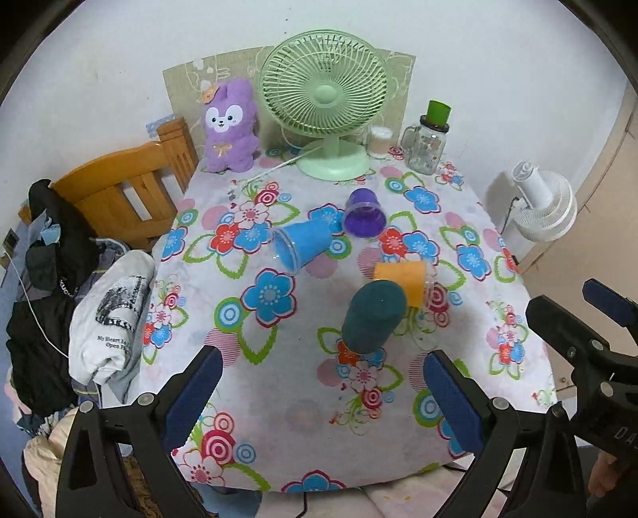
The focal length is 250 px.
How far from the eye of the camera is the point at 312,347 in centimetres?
32.7

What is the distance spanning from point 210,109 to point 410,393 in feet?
2.19

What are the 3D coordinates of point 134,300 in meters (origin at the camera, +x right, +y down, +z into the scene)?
(-0.455, 0.057, 0.467)

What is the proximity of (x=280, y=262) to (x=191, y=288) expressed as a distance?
0.16 meters

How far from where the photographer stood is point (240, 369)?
0.31 m

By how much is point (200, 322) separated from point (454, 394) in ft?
1.16

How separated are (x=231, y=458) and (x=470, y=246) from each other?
0.55 m

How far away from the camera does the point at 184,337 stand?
1.069 feet

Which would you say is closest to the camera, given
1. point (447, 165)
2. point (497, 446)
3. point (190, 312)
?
point (497, 446)

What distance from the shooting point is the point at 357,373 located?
0.31 m

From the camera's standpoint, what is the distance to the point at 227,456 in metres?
0.24

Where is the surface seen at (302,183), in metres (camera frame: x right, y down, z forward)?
(-0.041, -0.205, 0.507)

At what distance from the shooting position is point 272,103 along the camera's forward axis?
338mm

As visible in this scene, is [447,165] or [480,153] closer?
[447,165]

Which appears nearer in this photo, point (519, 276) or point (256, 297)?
point (256, 297)

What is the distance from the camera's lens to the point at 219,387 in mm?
292

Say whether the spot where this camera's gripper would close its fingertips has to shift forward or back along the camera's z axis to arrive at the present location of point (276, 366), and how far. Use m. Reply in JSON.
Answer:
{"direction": "forward", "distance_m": 0.181}

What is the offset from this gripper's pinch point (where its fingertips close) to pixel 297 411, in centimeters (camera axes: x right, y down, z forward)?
(-3.0, 13.9, 15.1)

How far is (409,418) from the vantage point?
0.899 feet

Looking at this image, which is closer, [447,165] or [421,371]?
[421,371]

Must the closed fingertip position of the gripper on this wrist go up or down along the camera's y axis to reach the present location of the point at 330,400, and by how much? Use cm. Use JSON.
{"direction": "down", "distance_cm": 12.5}

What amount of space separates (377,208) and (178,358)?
0.39 m

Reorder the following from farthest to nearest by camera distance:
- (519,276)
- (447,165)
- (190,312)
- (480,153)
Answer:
(480,153)
(447,165)
(519,276)
(190,312)

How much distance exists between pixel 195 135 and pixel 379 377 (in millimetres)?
694

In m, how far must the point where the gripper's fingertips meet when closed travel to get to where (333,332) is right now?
0.21

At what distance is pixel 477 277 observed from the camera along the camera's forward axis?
38.9 centimetres

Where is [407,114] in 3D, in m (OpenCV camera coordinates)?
(0.234, -0.444, 0.528)
